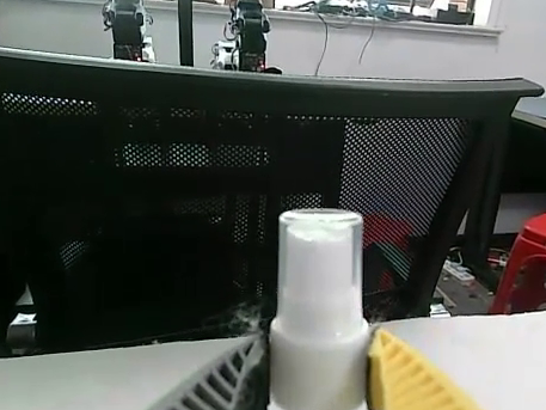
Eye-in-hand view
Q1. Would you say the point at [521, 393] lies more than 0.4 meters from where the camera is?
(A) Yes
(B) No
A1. (B)

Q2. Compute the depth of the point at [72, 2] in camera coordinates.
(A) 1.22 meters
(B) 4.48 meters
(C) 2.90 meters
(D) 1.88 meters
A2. (D)

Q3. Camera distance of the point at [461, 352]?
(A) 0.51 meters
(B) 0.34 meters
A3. (B)

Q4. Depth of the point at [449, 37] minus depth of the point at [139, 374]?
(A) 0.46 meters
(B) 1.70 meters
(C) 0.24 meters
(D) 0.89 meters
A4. (B)

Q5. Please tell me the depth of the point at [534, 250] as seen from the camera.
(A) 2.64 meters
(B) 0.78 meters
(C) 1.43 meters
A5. (C)

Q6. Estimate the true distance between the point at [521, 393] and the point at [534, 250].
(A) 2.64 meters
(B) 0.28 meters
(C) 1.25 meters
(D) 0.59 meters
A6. (C)

